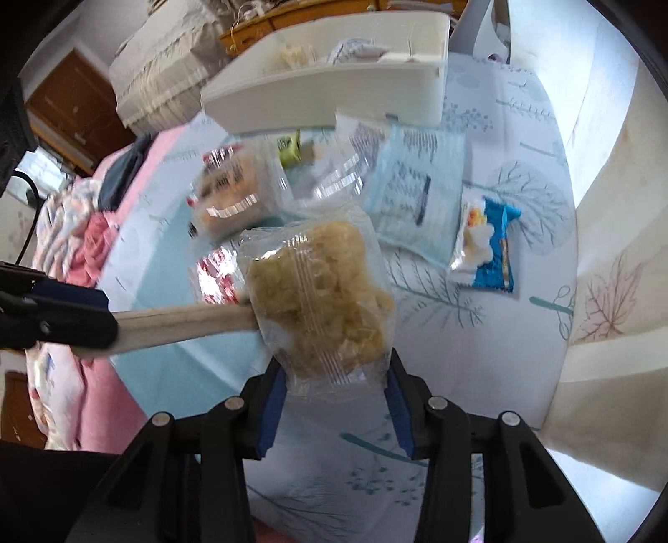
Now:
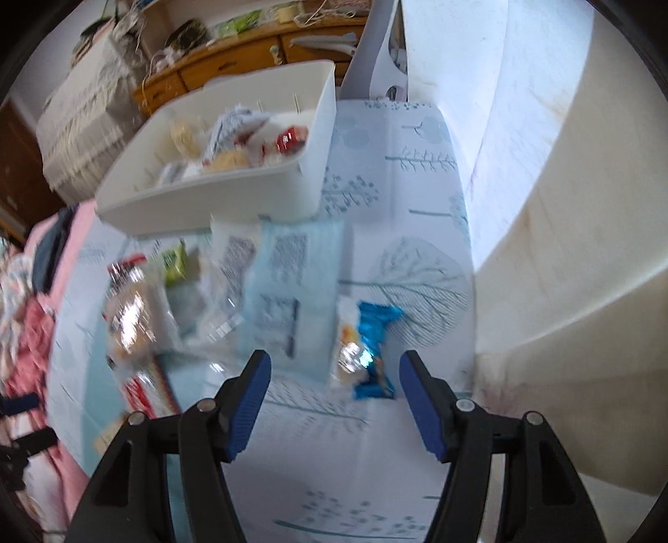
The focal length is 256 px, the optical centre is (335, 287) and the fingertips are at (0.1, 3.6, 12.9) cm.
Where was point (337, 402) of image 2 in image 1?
[452, 290]
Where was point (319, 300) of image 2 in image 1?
[448, 182]
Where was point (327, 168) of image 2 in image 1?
[445, 97]
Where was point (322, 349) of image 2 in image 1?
[448, 228]
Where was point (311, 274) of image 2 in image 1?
[442, 159]
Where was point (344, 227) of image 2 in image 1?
[465, 140]
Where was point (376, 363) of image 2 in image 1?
[502, 245]
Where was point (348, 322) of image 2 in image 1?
[476, 206]
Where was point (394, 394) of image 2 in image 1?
[512, 288]
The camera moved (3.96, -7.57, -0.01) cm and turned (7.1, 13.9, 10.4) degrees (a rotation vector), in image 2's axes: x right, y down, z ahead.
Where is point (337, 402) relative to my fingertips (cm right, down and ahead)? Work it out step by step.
Match in image 1: (452, 290)
Lens distortion: too large to triangulate
Depth by eye ≈ 18.2 cm
Right of the camera ≈ 0.2 cm
Down from the camera ≈ 8.8 cm
Offset = (right, down, depth) − fingertips = (0.2, 8.8, 18.2) − (0.1, 3.6, 12.9) = (0.1, 5.2, 5.3) cm
Between the fingers? no
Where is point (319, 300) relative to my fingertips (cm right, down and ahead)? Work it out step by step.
Match in image 1: (448, 182)
Lens distortion: too large to triangulate
Depth by eye ≈ 19.2 cm
Right of the camera = (x − centre x) × depth / focal length = (319 − 335) × 19.2 / 256 = -1.2 cm
Down from the camera = (y − centre y) × depth / focal length = (300 − 287) × 19.2 / 256 = 1.0 cm
Offset = (right, down, depth) − fingertips = (-1.2, 1.0, 19.2) − (0.1, 3.6, 12.9) = (-1.3, -2.6, 6.3) cm
Between the fingers? no
